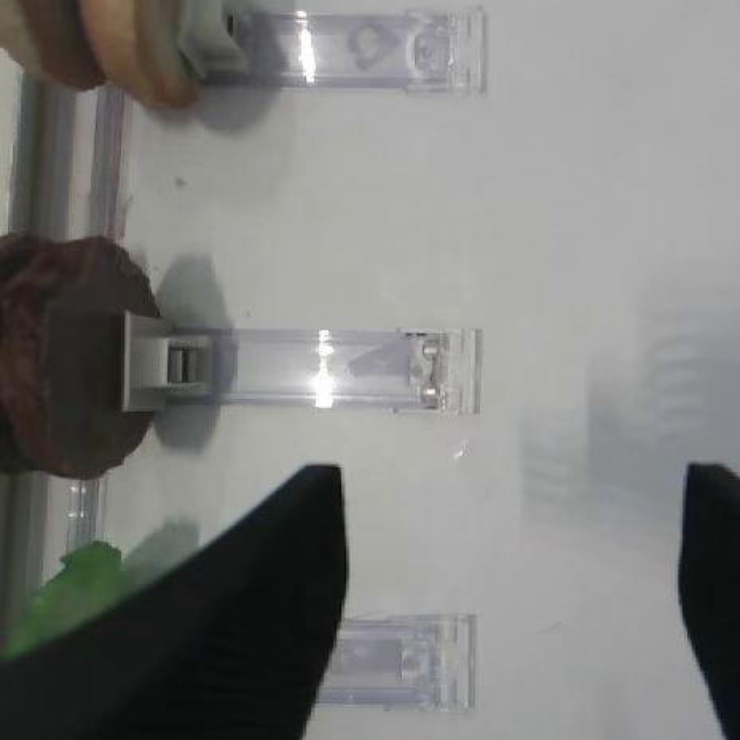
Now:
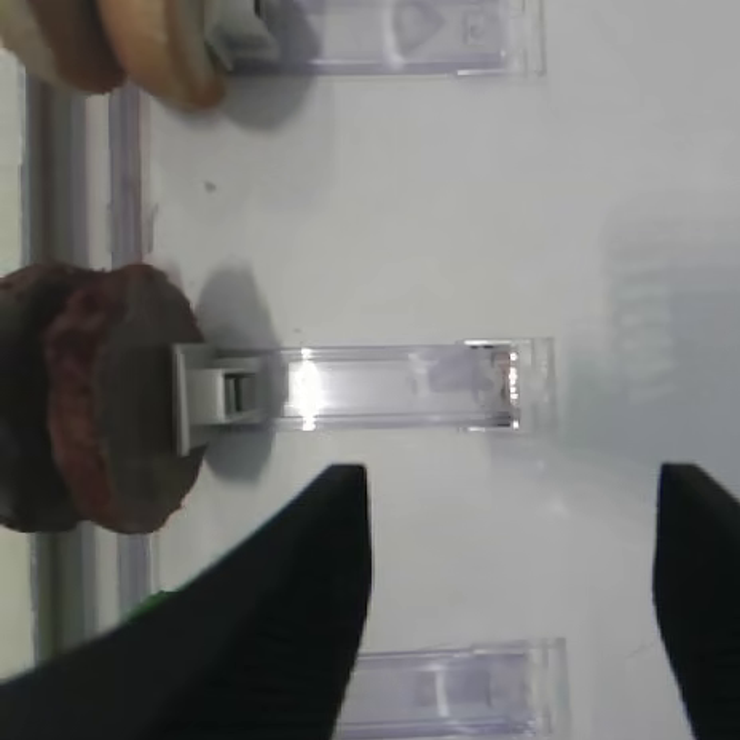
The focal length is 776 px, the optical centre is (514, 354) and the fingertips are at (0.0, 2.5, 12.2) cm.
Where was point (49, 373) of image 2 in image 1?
[4, 320]
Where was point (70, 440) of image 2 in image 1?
[16, 380]
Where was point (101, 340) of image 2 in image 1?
[52, 295]
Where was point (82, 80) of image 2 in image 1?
[64, 76]
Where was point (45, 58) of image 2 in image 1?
[32, 54]
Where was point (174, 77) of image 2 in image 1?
[141, 73]
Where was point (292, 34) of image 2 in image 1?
[261, 50]
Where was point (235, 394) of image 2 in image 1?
[182, 365]
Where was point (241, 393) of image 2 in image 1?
[189, 365]
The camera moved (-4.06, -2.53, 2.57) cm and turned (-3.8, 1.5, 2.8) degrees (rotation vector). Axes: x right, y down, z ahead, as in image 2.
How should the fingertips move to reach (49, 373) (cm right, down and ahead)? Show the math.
Match in image 1: (4, 320)
Lens distortion: small
Without the rotation = (4, 320) rotated by (3.8, -1.5, -2.8) degrees = (-30, 293)
Disparity in y = 293 - 373 = -80 px
Pixels from centre = 293 - 354 = -61 px
Depth = (focal length * move down - pixels from centre * move ahead) / disparity = (776 * (-2.53) - (-61) * 2.57) / (-80) = (-1963.28 - (-156.77)) / (-80) = -1806.51 / (-80) = 22.6 cm
Right of the camera ≈ -13.4 cm
Down from the camera ≈ 0.5 cm
Offset = (right, down, depth) - fingertips = (-13.4, 0.5, 22.6) - (0.0, 2.5, 12.2) = (-13.4, -2.0, 10.4) cm
If I closed now, would that point be between the fingertips? no
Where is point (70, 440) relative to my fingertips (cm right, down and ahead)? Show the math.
Match in image 1: (16, 380)
Lens distortion: small
Without the rotation = (16, 380) rotated by (3.8, -1.5, -2.8) degrees = (-12, 354)
Disparity in y = 354 - 440 = -86 px
Pixels from centre = 354 - 354 = 0 px
Depth = (focal length * move down - pixels from centre * move ahead) / disparity = (776 * (-2.53) - 0 * 2.57) / (-86) = (-1963.28 - 0) / (-86) = -1963.28 / (-86) = 22.8 cm
Right of the camera = (x - centre x) * depth / focal length = (70 - 514) * 22.8 / 776 = -13.0 cm
Down from the camera = (y - centre y) * depth / focal length = (440 - 354) * 22.8 / 776 = 2.5 cm
Offset = (right, down, depth) - fingertips = (-13.0, 2.5, 22.8) - (0.0, 2.5, 12.2) = (-13.0, 0.0, 10.6) cm
If I closed now, would that point be between the fingertips? no
